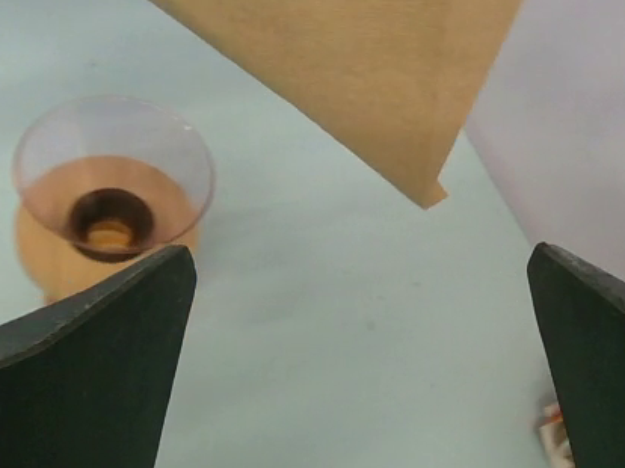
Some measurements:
### Locate the dripper and estimate the distance from the camera (millimeters). Write can't see it for anything that's not in the picture.
(112, 200), 445 millimeters

